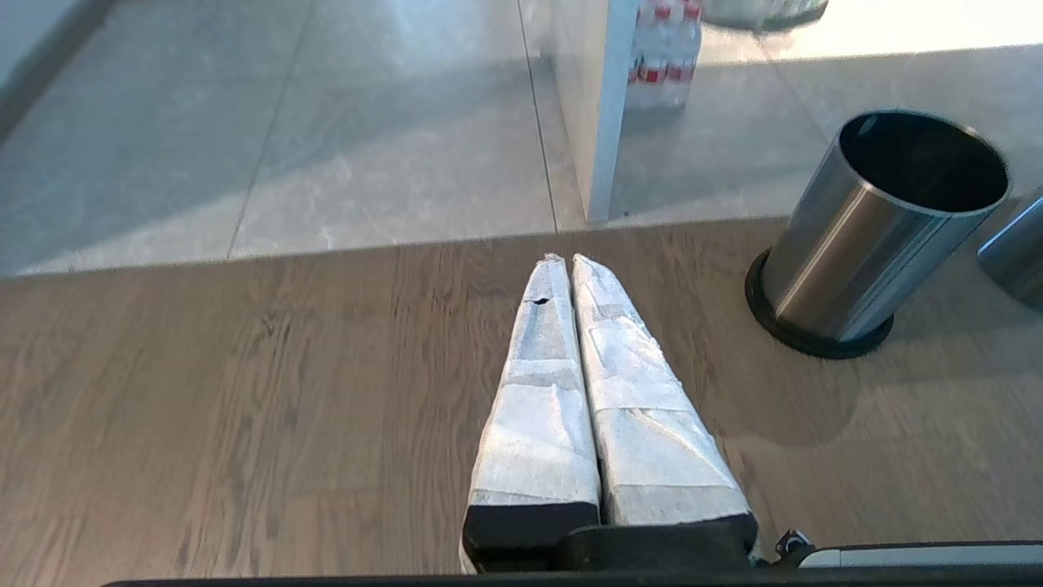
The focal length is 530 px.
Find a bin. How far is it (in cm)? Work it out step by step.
Pixel: (907, 186)
Edge pixels: (811, 180), (925, 277)
Span in the image = sqrt((925 - 811)^2 + (277 - 180)^2) = 150 px
Physical span: about 19.2 cm
Distance = focal length * physical span / span in the image = 530 * 19.2 / 150 = 67.8 cm
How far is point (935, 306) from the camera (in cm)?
87.5
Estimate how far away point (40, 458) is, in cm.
75.5
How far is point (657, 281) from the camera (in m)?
0.919
